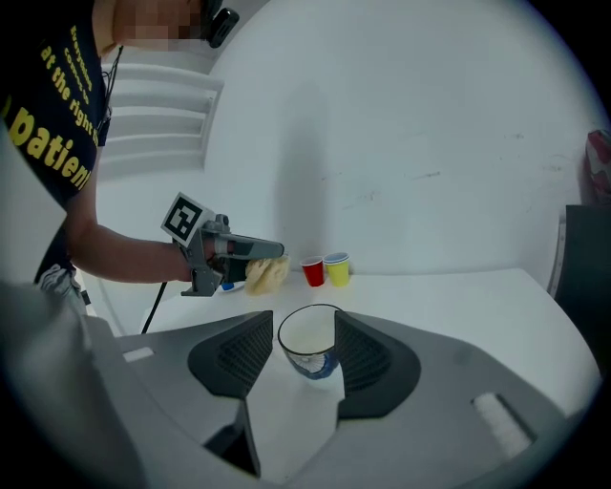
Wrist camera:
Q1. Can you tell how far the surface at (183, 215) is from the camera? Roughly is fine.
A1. about 17 centimeters

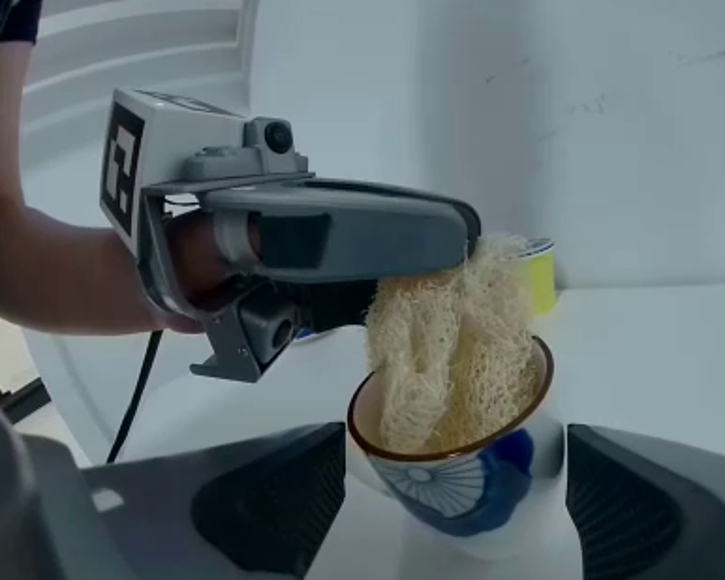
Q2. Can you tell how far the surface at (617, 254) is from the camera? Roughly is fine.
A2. about 25 centimeters

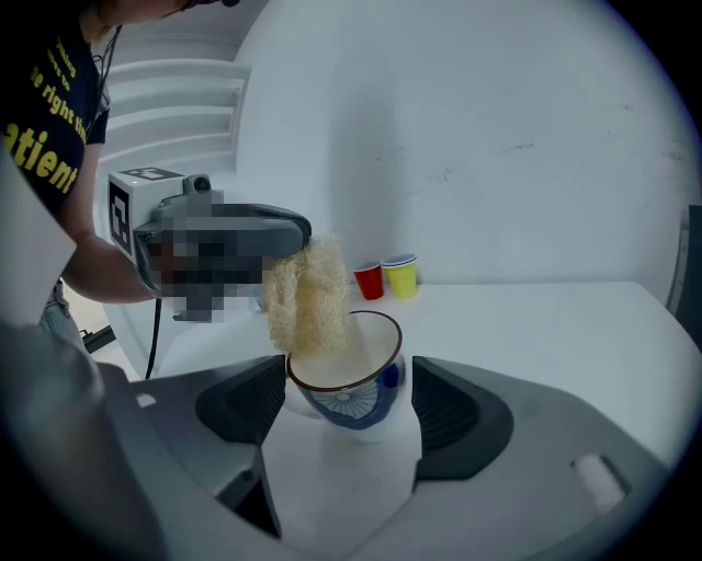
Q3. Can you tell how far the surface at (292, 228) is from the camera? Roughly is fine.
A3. about 11 centimeters

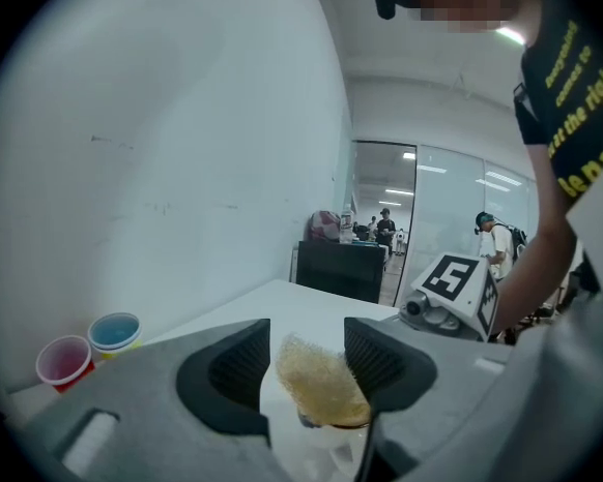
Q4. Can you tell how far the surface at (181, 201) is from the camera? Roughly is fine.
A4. about 24 centimeters

